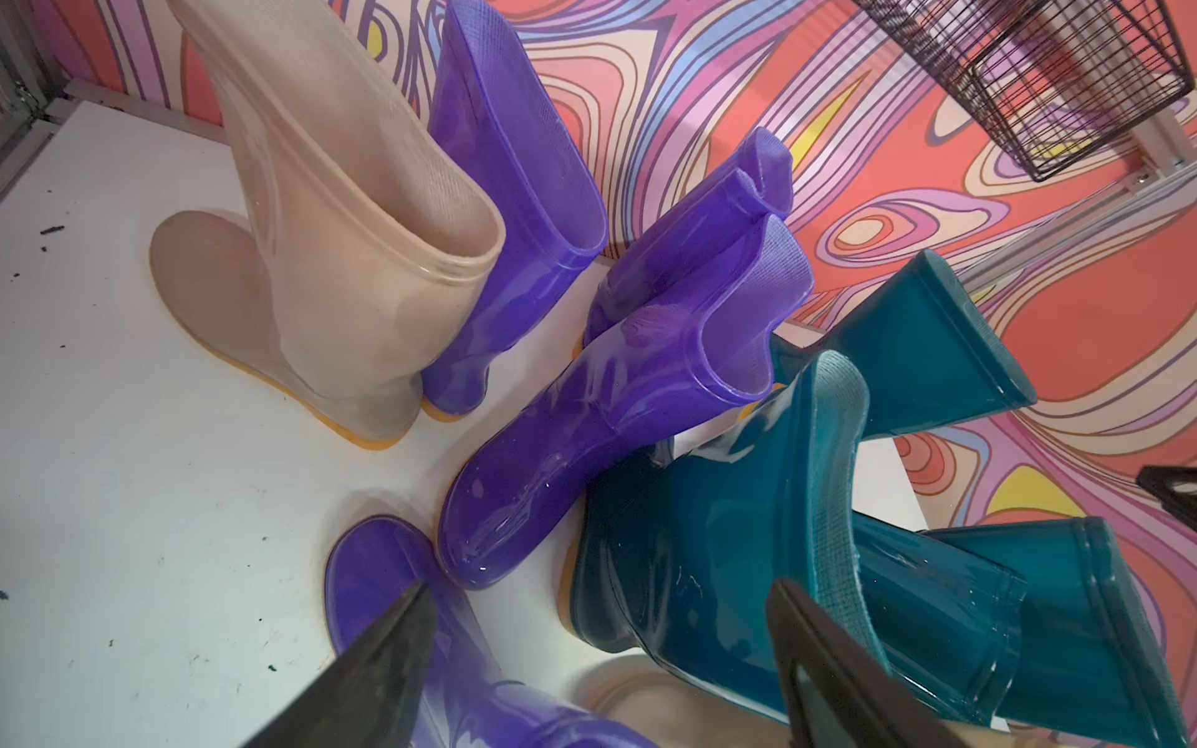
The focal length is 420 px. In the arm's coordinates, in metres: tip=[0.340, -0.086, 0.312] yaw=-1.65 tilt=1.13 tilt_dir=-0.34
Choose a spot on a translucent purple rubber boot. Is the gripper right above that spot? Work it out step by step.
Translucent purple rubber boot: at (745, 191)
Going straight down, the gripper lands at: (408, 647)
Offset right in the picture ≈ 0.123 m
Offset up in the picture ≈ 0.246 m
Picture right, in the arm's axes = (cos(yaw), sin(yaw)) = (cos(-1.65), sin(-1.65)) = (-0.079, -0.997)
Picture up, in the arm's axes = (-sin(yaw), cos(yaw)) = (0.997, -0.079)
Move = offset right * picture right + offset up * picture up = 0.123 * (-0.079, -0.997) + 0.246 * (0.997, -0.079) = (0.236, -0.142) m
New position = tip + move = (0.340, -0.086) + (0.236, -0.142) = (0.576, -0.228) m
Distance to move = sqrt(0.236^2 + (-0.142)^2) = 0.275 m
Lined up (within 0.02 m)? 0.275 >= 0.02, so no
